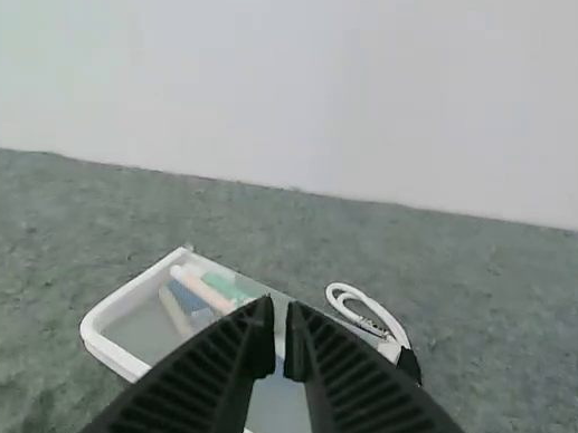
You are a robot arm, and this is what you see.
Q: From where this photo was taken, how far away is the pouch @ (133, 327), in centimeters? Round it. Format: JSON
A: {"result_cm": 40}
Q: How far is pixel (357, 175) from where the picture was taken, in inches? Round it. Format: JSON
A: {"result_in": 24}
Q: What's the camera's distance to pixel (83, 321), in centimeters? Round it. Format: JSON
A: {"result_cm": 40}
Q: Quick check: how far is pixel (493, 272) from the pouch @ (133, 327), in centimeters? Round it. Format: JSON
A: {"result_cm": 34}
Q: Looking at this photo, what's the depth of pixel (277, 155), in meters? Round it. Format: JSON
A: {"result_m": 0.62}
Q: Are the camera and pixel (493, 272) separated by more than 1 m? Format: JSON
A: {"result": false}
